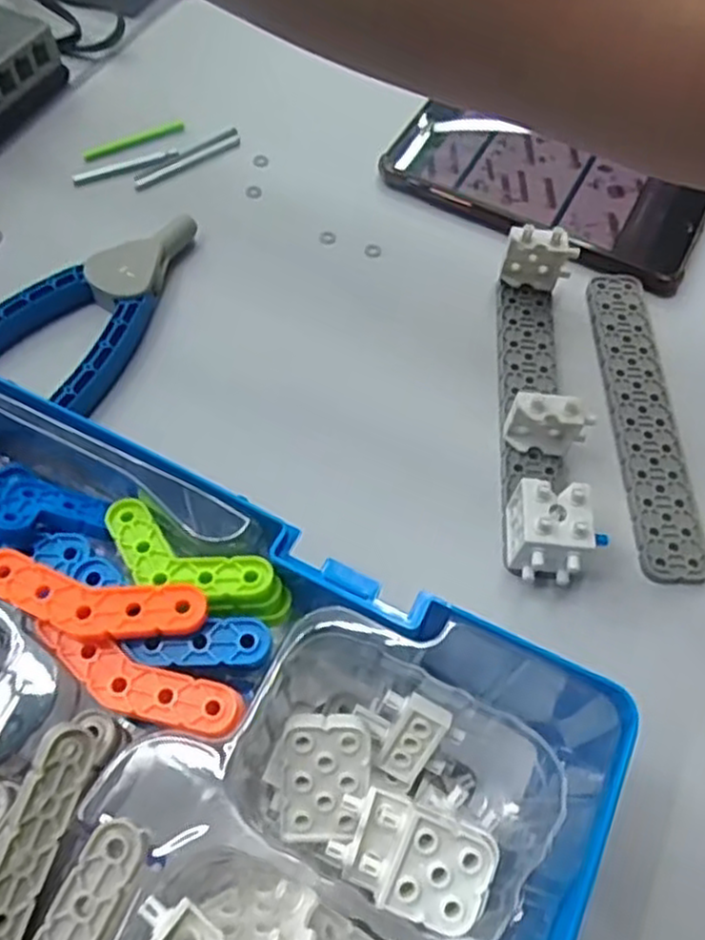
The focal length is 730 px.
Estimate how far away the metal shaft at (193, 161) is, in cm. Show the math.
Edges: (135, 185), (240, 137)
Physical size ≈ 5.9 cm
Size in the image = sqrt((240 - 135)^2 + (185 - 137)^2) = 115 px
Distance from the camera = focal length * physical size / size in the image = 730 * 5.9 / 115 = 37.5 cm
